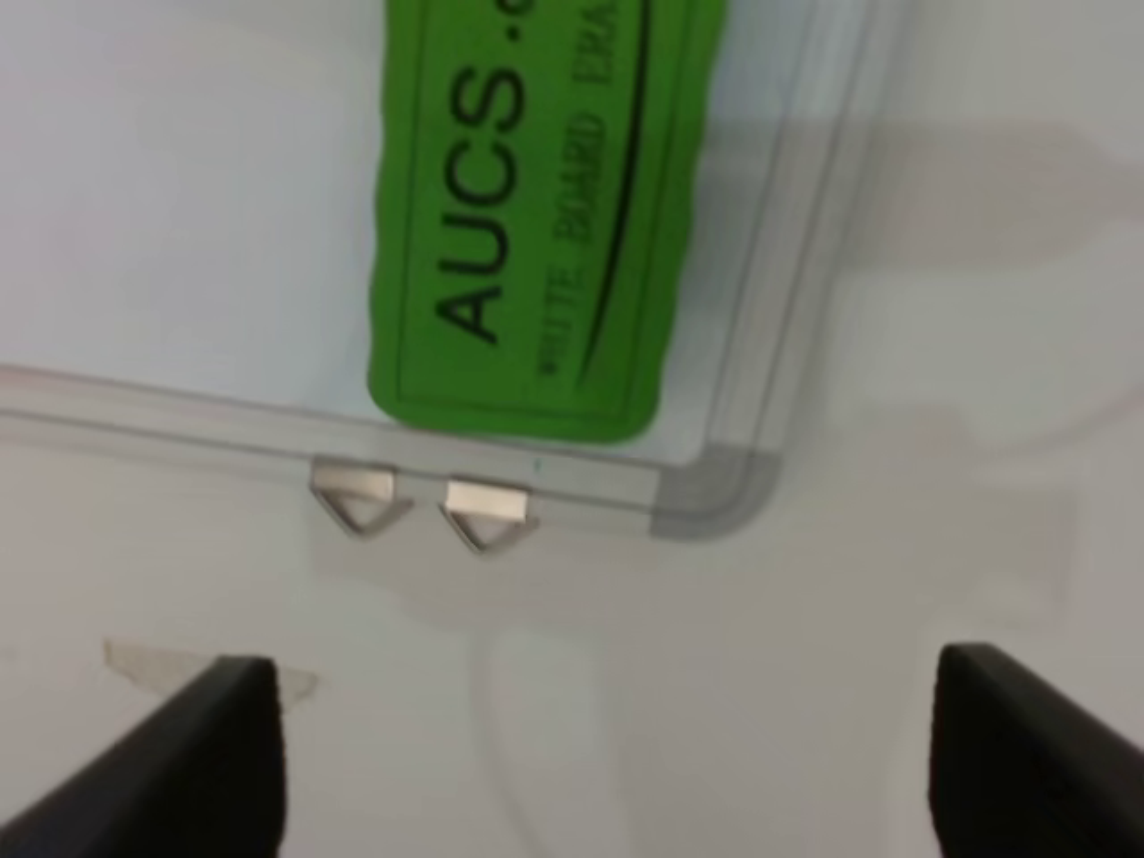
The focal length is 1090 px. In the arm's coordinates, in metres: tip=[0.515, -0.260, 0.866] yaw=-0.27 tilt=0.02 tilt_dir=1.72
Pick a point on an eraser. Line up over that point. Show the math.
Eraser: at (526, 215)
Going straight down, the gripper lands at: (576, 395)
Error right in the picture ~ -0.011 m
Error up in the picture ~ 0.034 m
Picture right, in the arm's axes = (cos(yaw), sin(yaw)) = (cos(-0.27), sin(-0.27)) = (0.964, -0.267)
Picture up, in the arm's axes = (-sin(yaw), cos(yaw)) = (0.267, 0.964)
Move = error right * picture right + error up * picture up = -0.011 * (0.964, -0.267) + 0.034 * (0.267, 0.964) = (-0.002, 0.036) m
New position = tip + move = (0.515, -0.260) + (-0.002, 0.036) = (0.513, -0.224) m
Length of the move = sqrt((-0.002)**2 + 0.036**2) = 0.036 m
Lined up already (within 0.02 m)? 0.036 >= 0.02, so no
